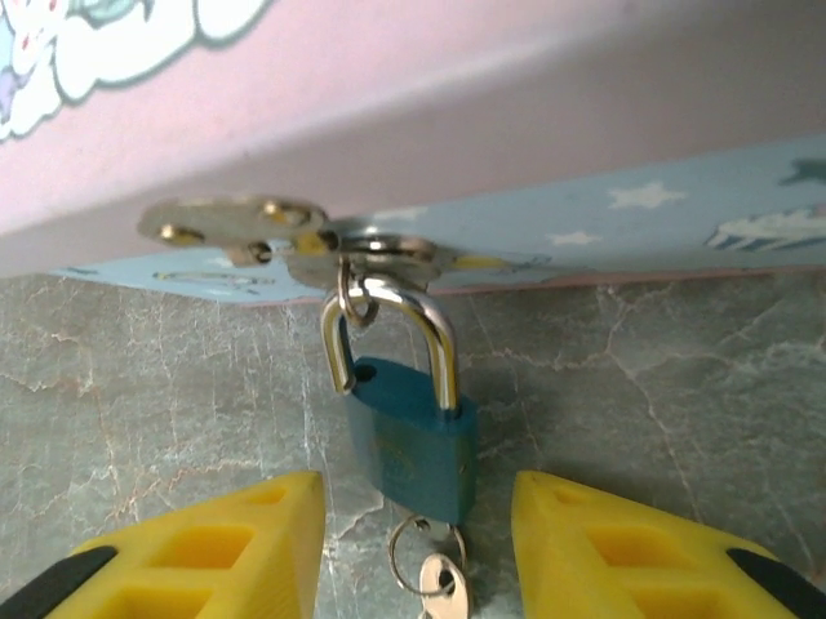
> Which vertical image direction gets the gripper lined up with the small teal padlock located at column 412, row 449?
Up.
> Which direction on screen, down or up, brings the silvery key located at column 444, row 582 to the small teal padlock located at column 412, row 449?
Up.
